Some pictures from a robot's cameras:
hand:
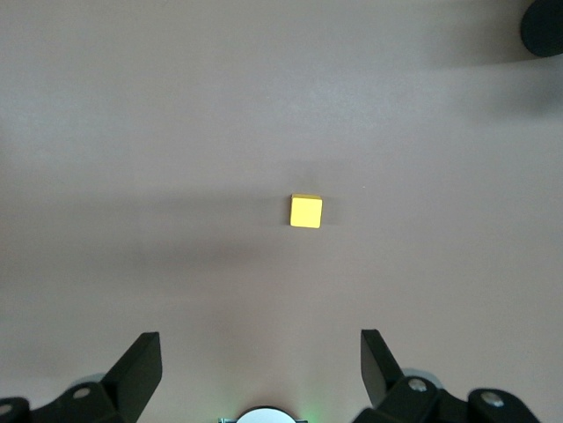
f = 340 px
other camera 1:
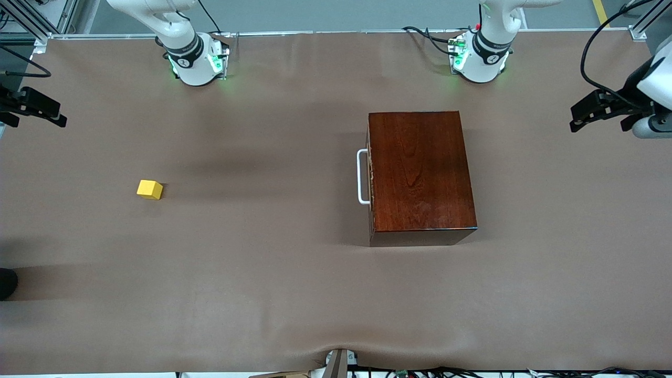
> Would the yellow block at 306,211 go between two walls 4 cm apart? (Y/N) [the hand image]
N
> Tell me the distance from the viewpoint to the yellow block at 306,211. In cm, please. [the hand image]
57.1
